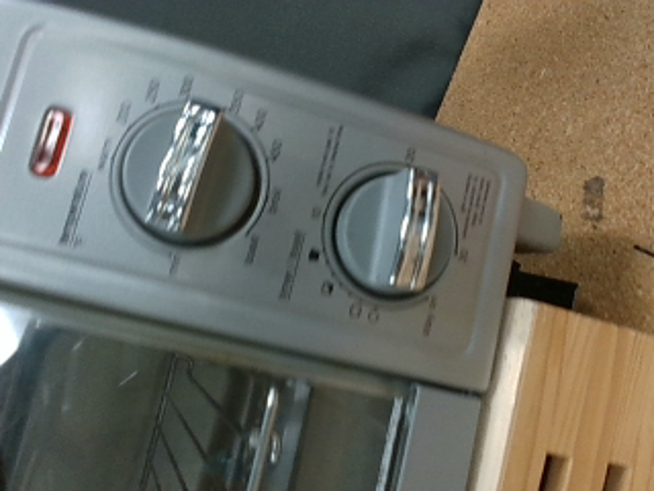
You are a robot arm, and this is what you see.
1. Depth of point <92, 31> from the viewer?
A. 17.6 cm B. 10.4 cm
A.
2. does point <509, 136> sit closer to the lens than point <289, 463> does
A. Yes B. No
B.
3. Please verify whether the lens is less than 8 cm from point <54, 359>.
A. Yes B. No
B.
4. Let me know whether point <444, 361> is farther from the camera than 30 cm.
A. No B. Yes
A.
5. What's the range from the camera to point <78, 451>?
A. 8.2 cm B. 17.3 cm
B.
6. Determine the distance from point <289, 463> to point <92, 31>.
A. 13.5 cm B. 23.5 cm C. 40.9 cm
A.
